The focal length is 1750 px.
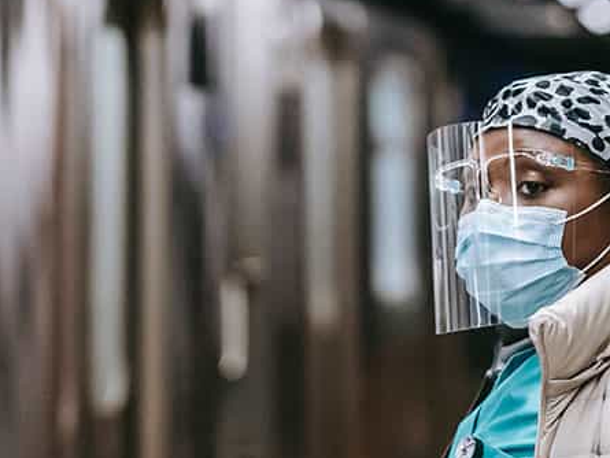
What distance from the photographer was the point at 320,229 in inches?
238

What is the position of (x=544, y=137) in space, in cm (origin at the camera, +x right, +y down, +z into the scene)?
(24, -9, 177)

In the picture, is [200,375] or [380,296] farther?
[380,296]

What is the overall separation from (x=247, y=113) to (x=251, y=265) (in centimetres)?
42

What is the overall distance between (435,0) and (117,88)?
5084 millimetres

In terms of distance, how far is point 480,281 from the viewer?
1.83m

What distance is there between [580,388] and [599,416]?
0.05 metres

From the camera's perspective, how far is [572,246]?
1.78m

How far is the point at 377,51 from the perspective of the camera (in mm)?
6790

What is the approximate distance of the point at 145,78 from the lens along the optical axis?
397 centimetres

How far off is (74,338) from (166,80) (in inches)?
32.2

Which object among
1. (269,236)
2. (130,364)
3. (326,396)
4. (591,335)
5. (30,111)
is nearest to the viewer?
(591,335)

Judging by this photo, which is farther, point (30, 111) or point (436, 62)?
point (436, 62)

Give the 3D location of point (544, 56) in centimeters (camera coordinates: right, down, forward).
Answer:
(178, -128, 1314)

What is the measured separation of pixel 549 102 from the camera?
176 centimetres

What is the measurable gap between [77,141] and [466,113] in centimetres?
633

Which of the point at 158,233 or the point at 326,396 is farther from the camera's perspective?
the point at 326,396

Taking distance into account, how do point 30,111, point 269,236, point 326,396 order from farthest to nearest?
point 326,396 > point 269,236 > point 30,111

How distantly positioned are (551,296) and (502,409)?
0.13m

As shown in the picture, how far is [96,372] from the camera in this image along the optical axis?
3.62 m

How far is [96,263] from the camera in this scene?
3.80m

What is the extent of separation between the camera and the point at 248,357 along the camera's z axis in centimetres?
484

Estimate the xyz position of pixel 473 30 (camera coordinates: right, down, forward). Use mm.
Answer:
(1039, -1221, 10882)
